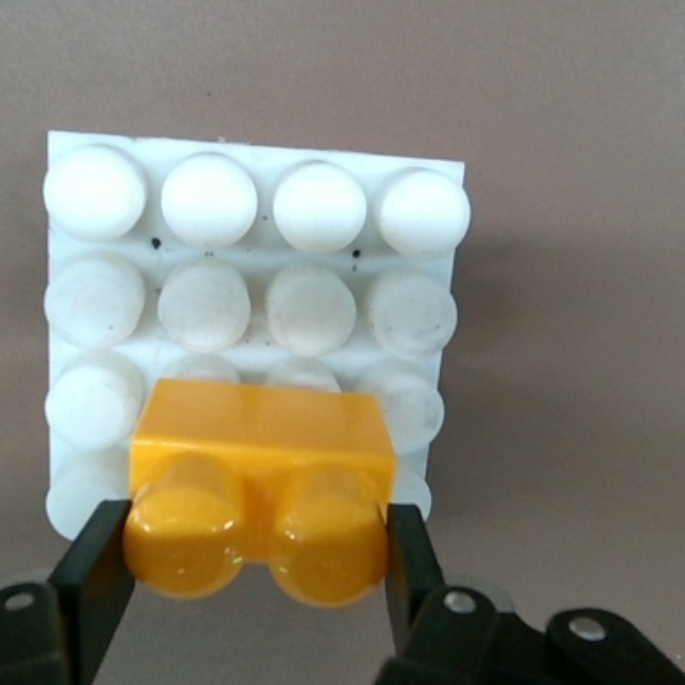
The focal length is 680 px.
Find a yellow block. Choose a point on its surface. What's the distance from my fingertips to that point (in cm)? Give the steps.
Where the fingertips would meet: at (258, 535), depth ≈ 16.4 cm
Yellow block: at (267, 473), depth ≈ 15.8 cm
Forward = object depth - fingertip depth = 15.8 - 16.4 = -0.6 cm
Right of the fingertips ≈ 0.2 cm
Down from the fingertips ≈ -1.7 cm
Total distance = sqrt(forward^2 + right^2 + down^2) = sqrt((-0.6)^2 + 0.2^2 + (-1.7)^2) = 1.8 cm
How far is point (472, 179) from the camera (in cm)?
22.6
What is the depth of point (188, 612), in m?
0.252
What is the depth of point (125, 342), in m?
0.216
